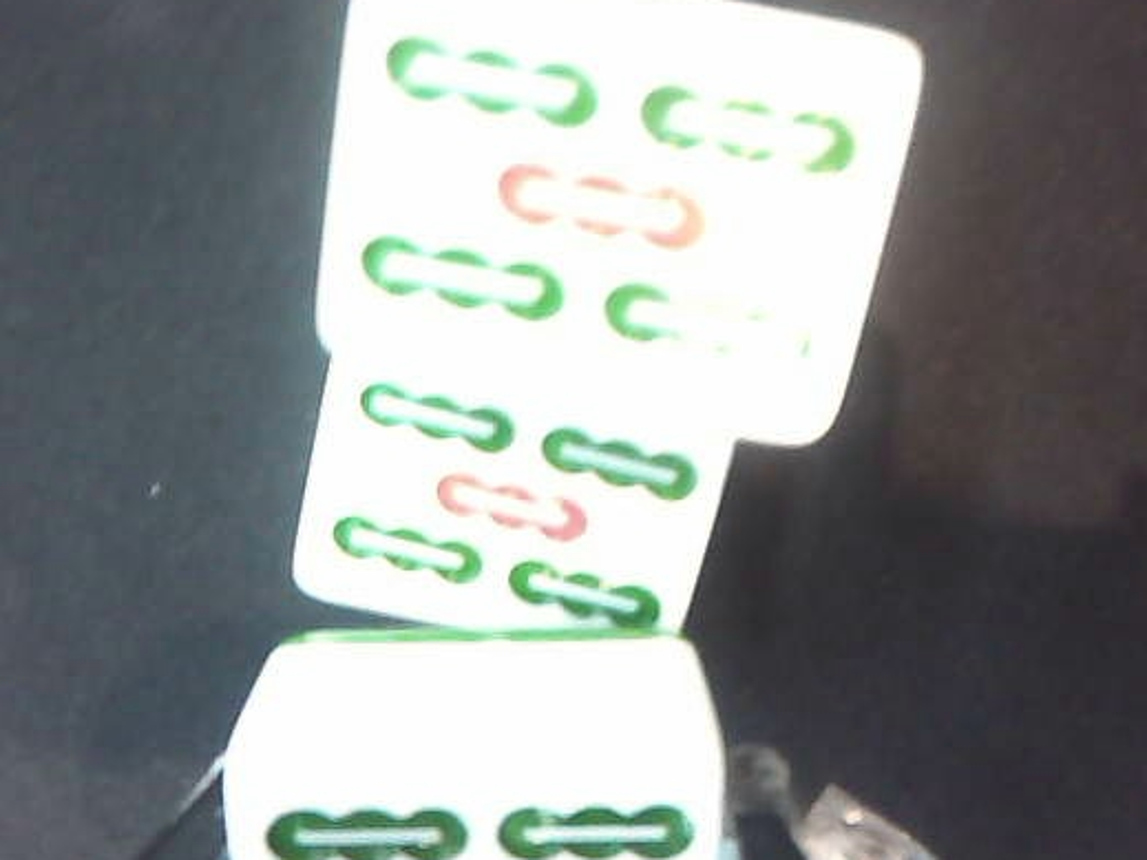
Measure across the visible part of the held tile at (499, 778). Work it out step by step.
Actual size ≈ 4.5 cm
Edge pixels: (224, 778), (723, 778)
Size in the image = 723 − 224 = 499 px
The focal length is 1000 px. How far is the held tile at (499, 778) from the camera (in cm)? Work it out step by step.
Depth = focal length × actual size ÷ size in the image = 1000 × 4.5 ÷ 499 = 9.0 cm
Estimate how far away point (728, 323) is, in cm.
8.5
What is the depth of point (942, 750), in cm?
13.6
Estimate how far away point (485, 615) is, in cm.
11.5
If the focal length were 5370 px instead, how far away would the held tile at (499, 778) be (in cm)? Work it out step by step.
Depth = focal length × actual size ÷ size in the image = 5370 × 4.5 ÷ 499 = 48.4 cm
